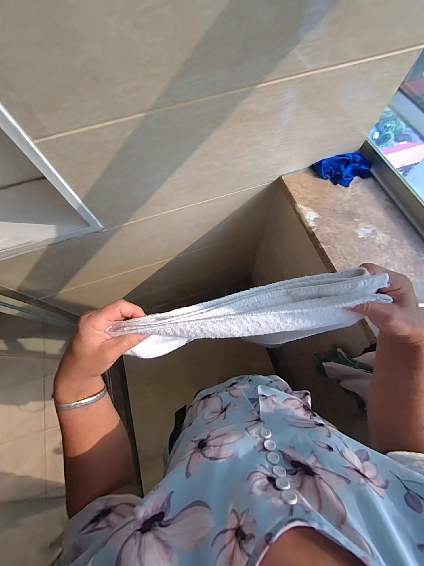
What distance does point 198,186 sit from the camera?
0.72 metres

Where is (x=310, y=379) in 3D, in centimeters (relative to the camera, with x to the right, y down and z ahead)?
(53.1, 52.0, 117.2)

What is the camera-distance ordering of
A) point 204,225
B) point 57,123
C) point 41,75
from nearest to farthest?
point 41,75 < point 57,123 < point 204,225

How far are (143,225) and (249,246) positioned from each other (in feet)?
2.69

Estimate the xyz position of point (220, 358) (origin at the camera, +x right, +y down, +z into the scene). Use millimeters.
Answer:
(61, 547, 1566)

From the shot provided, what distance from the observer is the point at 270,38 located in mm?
425

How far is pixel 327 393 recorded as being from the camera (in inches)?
41.23

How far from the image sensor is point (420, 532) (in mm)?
168

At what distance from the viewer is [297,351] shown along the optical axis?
123.1 cm

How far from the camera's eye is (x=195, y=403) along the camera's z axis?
486mm

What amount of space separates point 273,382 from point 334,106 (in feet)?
2.49

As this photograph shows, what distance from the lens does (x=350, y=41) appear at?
46.8 cm

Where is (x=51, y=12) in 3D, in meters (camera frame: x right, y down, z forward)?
(-0.246, -0.415, 0.333)

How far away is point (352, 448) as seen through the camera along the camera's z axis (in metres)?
0.24

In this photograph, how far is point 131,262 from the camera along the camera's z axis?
1.11 m

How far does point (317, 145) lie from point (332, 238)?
32.9 centimetres

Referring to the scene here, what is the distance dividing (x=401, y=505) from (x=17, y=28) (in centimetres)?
76.9

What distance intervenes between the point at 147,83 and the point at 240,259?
3.876 ft

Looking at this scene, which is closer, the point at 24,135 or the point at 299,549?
the point at 299,549

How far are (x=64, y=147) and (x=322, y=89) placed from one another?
649 mm

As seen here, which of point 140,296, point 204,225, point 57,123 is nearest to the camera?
point 57,123

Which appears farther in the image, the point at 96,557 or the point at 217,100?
the point at 217,100

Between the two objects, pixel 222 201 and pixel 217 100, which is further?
pixel 222 201
